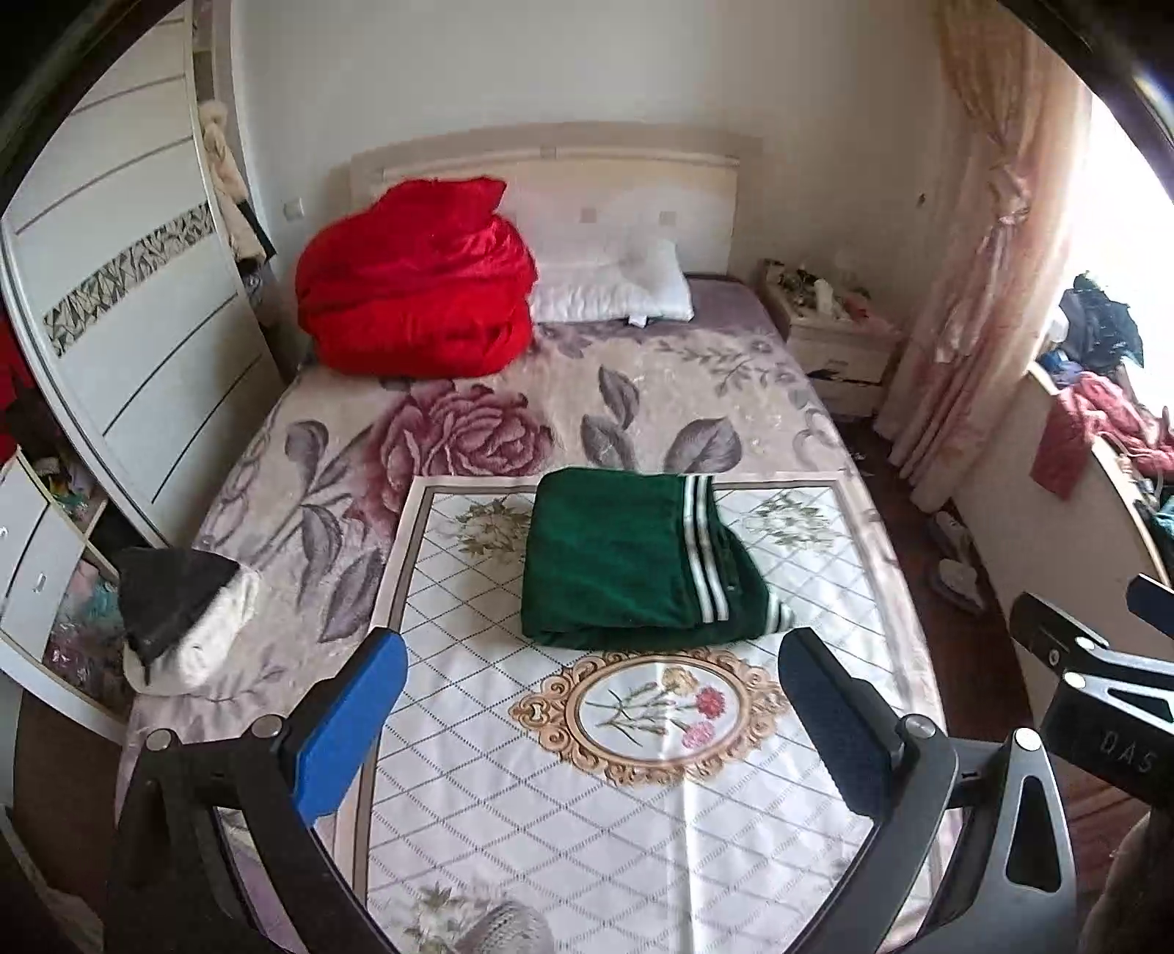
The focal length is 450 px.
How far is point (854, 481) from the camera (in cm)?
78.0
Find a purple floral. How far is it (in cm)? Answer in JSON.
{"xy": [438, 428], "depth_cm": 89.2}
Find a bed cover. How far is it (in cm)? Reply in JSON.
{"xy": [486, 796], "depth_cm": 44.5}
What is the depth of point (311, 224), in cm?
124.6
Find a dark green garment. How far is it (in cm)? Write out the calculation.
Position in the image: (633, 561)
Edge pixels: (526, 555), (755, 567)
Apparent span = sqrt((755 - 526)**2 + (567 - 555)**2) = 229 px
Real span ~ 32.1 cm
Distance = focal length * real span / apparent span = 450 * 32.1 / 229 = 63.1 cm
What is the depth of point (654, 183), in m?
1.156
